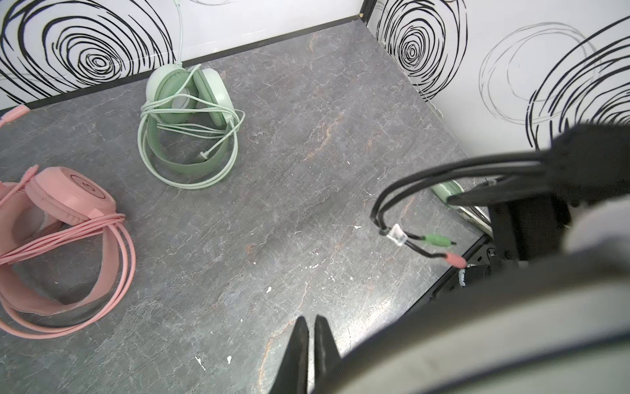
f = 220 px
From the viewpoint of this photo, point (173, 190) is 434 millimeters away.
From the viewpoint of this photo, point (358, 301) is 441 millimeters away.
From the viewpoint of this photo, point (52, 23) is 389 millimeters away.
